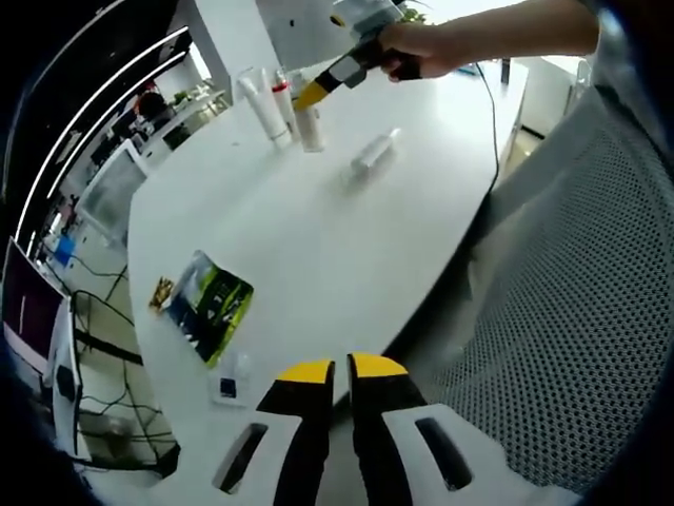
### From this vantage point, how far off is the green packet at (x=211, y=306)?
The camera is 25.0 cm from the green packet at (x=211, y=306).

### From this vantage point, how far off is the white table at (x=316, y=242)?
The camera is 26.5 cm from the white table at (x=316, y=242).

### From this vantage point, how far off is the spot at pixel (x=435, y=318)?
The camera is 20.0 cm from the spot at pixel (x=435, y=318).

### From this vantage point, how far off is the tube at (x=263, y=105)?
The camera is 32.4 cm from the tube at (x=263, y=105).

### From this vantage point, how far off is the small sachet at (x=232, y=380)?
The camera is 19.7 cm from the small sachet at (x=232, y=380).

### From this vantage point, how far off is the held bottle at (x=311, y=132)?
The camera is 25.4 cm from the held bottle at (x=311, y=132).

